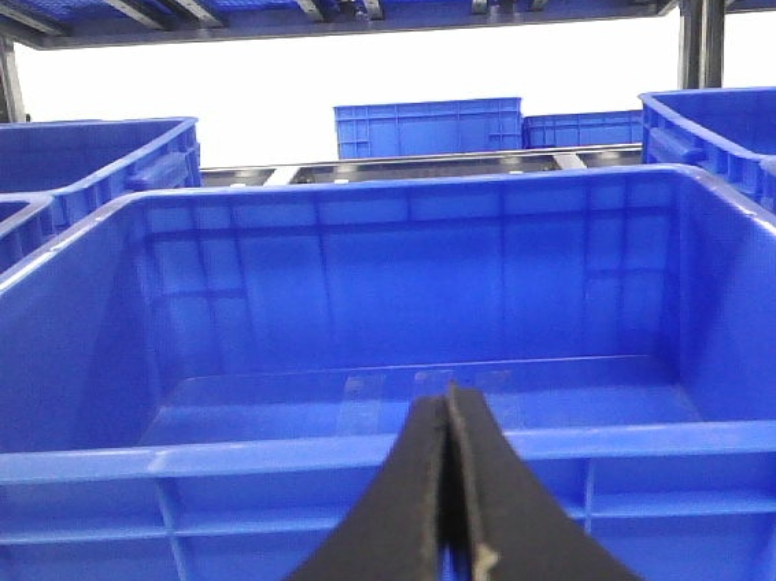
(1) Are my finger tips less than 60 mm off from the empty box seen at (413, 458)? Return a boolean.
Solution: True
